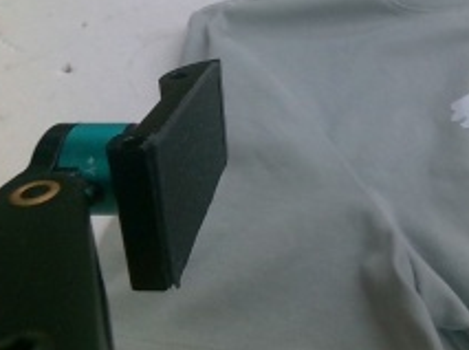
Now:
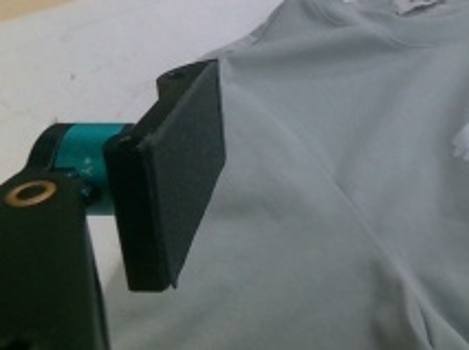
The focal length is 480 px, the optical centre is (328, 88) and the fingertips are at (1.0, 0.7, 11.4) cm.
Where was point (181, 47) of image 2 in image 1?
[191, 0]
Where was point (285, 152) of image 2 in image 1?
[279, 106]
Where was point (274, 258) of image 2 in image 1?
[266, 206]
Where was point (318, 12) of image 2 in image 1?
out of view
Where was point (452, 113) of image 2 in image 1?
[452, 77]
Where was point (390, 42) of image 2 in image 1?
[391, 5]
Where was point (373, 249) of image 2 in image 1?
[364, 201]
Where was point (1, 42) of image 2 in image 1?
out of view
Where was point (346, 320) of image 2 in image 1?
[336, 266]
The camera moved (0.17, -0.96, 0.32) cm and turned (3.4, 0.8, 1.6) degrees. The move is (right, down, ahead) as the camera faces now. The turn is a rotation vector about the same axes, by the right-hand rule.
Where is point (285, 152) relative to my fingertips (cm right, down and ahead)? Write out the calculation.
Match in image 1: (279, 106)
Lens distortion: too large to triangulate
Depth by eye ≈ 24.2 cm
Right of the camera = (x − centre x) × depth ÷ focal length = (285 − 328) × 24.2 ÷ 480 = -2.2 cm
Down from the camera = (y − centre y) × depth ÷ focal length = (152 − 88) × 24.2 ÷ 480 = 3.2 cm
From the fingertips = (right, down, depth) − fingertips = (-2.2, 3.2, 24.2) − (1.0, 0.7, 11.4) = (-3.2, 2.5, 12.8) cm
Would the fingertips close on that exact spot? no
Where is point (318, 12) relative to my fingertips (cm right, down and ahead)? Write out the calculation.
Match in image 1: out of view, so can't triangulate
Depth by eye ≈ 30.9 cm
Right of the camera = (x − centre x) × depth ÷ focal length = (318 − 328) × 30.9 ÷ 480 = -0.6 cm
Down from the camera = (y − centre y) × depth ÷ focal length = (12 − 88) × 30.9 ÷ 480 = -4.9 cm
From the fingertips = (right, down, depth) − fingertips = (-0.6, -4.9, 30.9) − (1.0, 0.7, 11.4) = (-1.6, -5.6, 19.5) cm
Would the fingertips close on that exact spot? no
